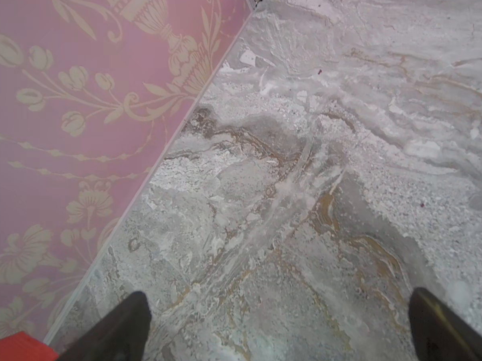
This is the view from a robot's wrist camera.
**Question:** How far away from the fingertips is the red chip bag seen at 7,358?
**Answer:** ~20.9 centimeters

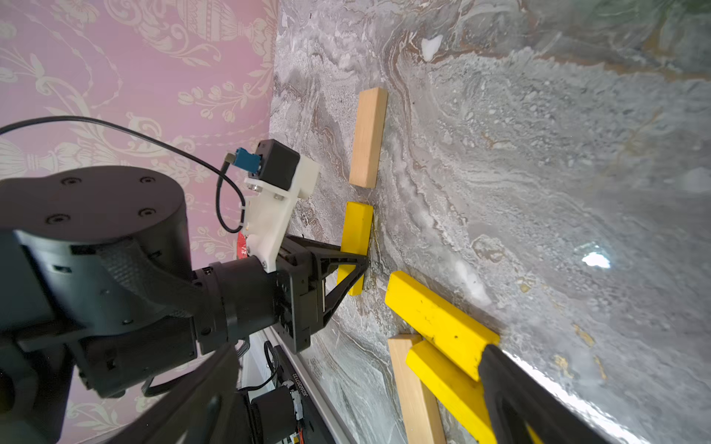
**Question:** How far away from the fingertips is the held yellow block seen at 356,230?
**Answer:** ~17.1 centimeters

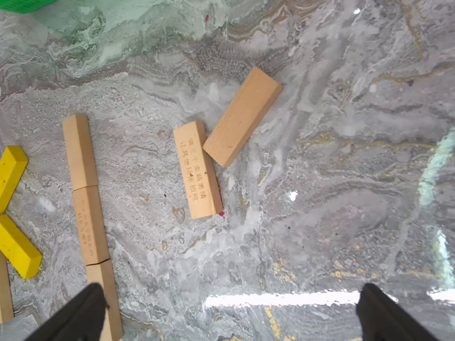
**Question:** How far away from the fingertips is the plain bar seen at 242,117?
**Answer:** ~13.1 centimeters

